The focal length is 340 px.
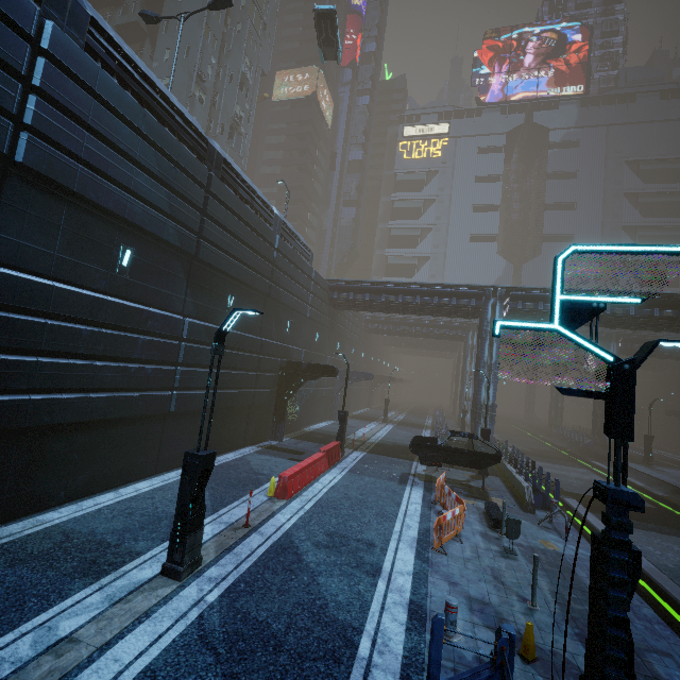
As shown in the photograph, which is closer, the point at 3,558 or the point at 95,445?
the point at 3,558

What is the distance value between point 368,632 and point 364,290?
76.8ft

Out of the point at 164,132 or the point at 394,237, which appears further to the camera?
the point at 394,237

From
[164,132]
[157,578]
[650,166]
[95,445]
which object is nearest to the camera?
[157,578]

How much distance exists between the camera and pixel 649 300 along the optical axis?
72.4 ft

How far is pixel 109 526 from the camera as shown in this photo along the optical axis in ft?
28.2

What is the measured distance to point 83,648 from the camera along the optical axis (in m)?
5.06

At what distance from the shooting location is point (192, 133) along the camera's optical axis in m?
13.1

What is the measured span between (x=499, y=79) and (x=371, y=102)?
25512mm

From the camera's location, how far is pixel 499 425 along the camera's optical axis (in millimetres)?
59188

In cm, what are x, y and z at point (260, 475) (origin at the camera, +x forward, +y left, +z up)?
(1395, 325, -556)

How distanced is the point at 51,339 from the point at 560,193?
76.1 m

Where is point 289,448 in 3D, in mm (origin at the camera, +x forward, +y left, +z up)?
(19078, 2832, -6111)

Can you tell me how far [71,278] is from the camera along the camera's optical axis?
29.8 feet

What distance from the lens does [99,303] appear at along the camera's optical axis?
966 centimetres

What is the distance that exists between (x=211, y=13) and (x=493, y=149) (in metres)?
54.7

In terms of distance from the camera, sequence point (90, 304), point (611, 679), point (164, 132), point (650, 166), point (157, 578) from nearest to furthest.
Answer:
point (611, 679), point (157, 578), point (90, 304), point (164, 132), point (650, 166)

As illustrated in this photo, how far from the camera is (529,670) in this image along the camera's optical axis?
5.68 metres

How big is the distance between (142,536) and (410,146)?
79.7 meters

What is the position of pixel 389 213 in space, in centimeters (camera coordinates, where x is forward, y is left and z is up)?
(7350, -1068, 2745)

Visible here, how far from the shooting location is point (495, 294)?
26781 millimetres

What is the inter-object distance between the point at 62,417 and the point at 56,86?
819cm

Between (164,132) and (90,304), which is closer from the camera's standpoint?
(90,304)
